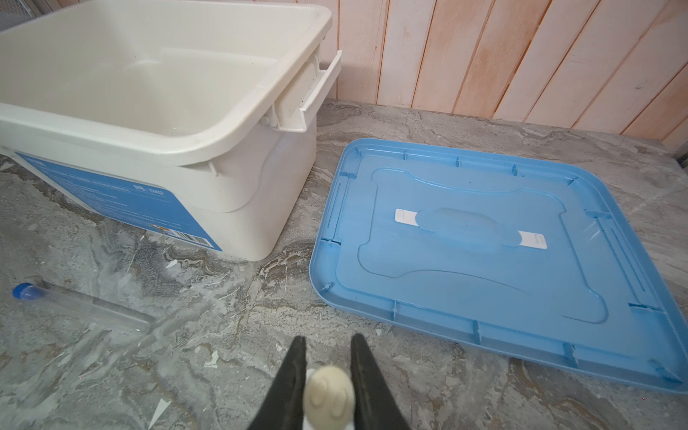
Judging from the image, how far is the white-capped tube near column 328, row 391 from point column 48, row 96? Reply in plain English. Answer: The real-world distance between the white-capped tube near column 328, row 391 and point column 48, row 96 is approximately 0.420 m.
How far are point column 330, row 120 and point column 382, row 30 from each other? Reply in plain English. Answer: Measured in 3D, the distance from point column 330, row 120 to point column 382, row 30 is 0.151 m.
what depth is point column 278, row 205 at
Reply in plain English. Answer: The picture puts point column 278, row 205 at a depth of 0.256 m.
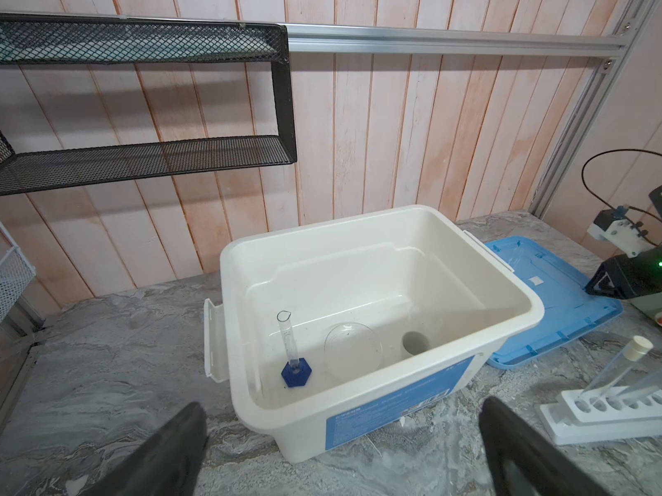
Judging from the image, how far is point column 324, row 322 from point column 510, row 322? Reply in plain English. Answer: The real-world distance between point column 324, row 322 and point column 510, row 322 is approximately 0.292 m.
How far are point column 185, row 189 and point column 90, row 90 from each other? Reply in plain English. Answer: Measured in 3D, the distance from point column 185, row 189 to point column 90, row 90 is 0.159 m.
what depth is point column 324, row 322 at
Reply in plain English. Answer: The picture puts point column 324, row 322 at a depth of 0.486 m.
